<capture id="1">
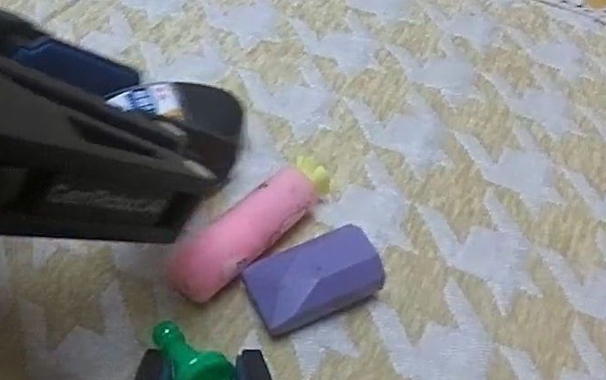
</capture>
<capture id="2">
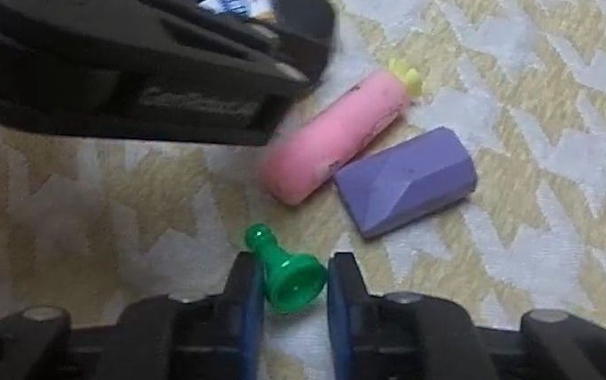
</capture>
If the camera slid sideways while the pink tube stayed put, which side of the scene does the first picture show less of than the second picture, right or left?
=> left
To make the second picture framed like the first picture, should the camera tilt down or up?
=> up
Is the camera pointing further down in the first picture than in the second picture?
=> no
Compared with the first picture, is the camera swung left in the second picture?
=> yes
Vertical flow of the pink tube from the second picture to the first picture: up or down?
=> down
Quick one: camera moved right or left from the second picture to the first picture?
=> right
